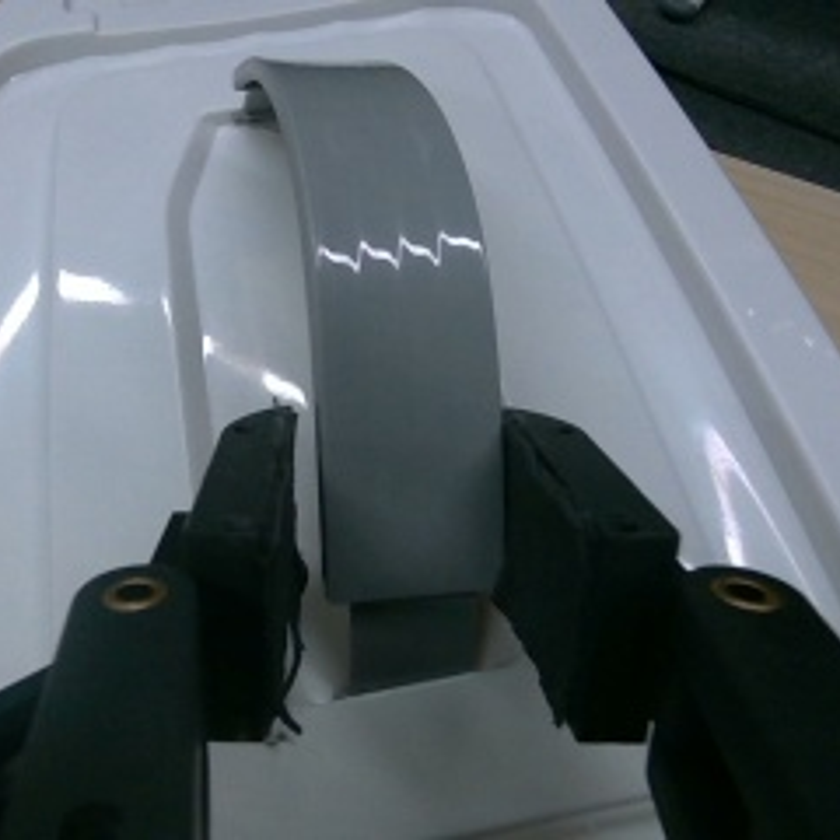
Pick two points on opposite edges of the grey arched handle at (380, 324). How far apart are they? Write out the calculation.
True span ≈ 2.6 cm
Endpoints: (314, 336), (493, 304)
Span in pixels = sqrt((493 - 314)^2 + (336 - 304)^2) = 182 px
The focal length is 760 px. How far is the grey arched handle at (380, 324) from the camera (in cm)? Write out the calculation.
Distance from the camera = focal length * true span / span in pixels = 760 * 2.6 / 182 = 10.9 cm
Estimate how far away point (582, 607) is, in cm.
7.5
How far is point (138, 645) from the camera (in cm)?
6.2
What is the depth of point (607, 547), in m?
0.073
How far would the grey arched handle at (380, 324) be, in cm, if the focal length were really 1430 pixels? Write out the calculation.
Distance from the camera = focal length * true span / span in pixels = 1430 * 2.6 / 182 = 20.4 cm
